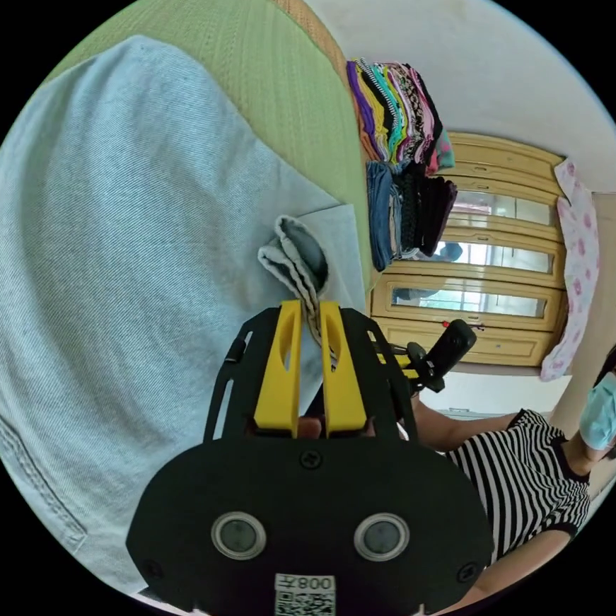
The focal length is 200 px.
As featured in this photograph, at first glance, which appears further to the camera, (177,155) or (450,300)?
(450,300)

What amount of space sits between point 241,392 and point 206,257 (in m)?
0.100

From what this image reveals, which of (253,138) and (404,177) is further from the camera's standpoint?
(404,177)

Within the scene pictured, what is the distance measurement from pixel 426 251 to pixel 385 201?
0.431m

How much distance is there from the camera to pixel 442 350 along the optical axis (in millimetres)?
256

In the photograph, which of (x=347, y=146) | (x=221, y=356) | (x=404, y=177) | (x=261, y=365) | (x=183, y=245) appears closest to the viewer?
(x=261, y=365)

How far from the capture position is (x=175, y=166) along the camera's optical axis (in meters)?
0.089

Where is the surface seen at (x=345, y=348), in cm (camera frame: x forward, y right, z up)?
(9.0, 1.7, -1.9)

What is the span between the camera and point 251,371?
3.11 inches

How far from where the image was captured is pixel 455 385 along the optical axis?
1622mm

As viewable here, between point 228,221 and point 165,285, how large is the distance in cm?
7.1

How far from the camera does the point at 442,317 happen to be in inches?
58.24

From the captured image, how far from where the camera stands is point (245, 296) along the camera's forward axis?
167 mm

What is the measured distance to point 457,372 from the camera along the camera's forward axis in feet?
5.199

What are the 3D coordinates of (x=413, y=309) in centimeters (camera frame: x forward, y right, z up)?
(156.1, 90.0, -0.9)

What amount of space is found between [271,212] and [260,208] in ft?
0.050

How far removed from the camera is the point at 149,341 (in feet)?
0.315

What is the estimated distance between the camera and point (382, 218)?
0.738 meters

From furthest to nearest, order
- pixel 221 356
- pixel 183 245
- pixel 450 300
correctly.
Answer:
pixel 450 300 → pixel 221 356 → pixel 183 245

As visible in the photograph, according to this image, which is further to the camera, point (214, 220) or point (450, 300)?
point (450, 300)

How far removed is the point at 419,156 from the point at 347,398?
1.049 m

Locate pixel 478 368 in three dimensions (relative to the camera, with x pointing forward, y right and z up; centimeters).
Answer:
(149.0, 170.4, -59.8)

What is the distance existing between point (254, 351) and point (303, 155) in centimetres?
29.9
